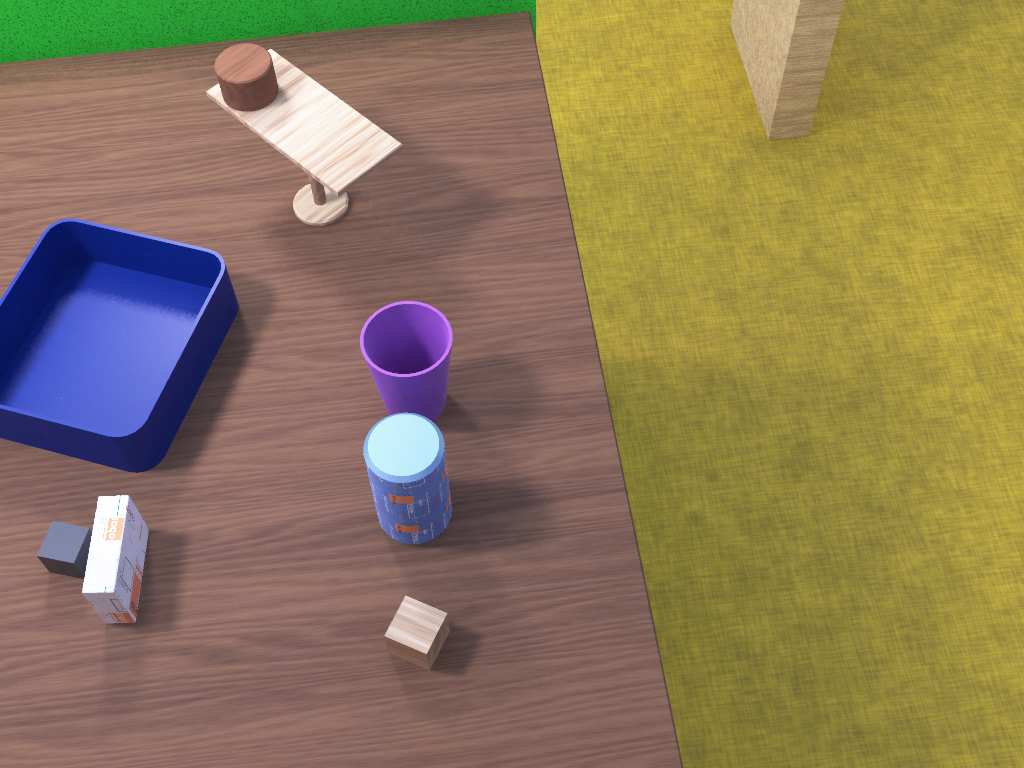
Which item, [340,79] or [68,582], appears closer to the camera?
[68,582]

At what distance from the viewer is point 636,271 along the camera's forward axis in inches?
88.37

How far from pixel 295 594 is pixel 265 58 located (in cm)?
50.8

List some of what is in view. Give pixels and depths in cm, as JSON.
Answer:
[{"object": "block", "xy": [417, 633], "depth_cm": 100.7}, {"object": "cylinder", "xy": [246, 77], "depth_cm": 117.0}]

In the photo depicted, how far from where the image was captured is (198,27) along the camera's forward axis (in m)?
1.45

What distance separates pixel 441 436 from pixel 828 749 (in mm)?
1034

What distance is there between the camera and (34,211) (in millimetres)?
1306

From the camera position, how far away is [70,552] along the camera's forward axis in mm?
1055

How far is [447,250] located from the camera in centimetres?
127.1

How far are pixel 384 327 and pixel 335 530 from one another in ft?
0.61

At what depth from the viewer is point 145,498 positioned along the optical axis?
1120mm

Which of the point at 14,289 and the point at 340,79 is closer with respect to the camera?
the point at 14,289

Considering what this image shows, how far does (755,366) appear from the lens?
213.0 cm

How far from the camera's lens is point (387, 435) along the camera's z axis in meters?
1.01

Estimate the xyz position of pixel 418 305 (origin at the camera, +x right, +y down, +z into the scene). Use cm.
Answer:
(-8.3, -7.0, 110.6)

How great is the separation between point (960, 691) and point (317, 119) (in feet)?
4.15

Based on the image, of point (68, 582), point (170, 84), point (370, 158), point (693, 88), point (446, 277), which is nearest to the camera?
point (68, 582)

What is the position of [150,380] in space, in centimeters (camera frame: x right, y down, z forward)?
(-34.6, -0.3, 118.6)
